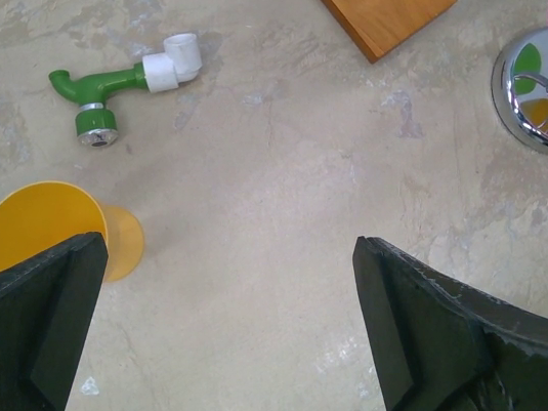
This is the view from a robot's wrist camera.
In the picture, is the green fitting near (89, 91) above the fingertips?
Yes
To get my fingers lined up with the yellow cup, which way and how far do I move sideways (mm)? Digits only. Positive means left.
128
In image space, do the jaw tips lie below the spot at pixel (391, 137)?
Yes
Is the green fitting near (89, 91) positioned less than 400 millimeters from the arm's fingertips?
Yes
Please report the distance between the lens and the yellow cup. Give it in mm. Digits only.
298
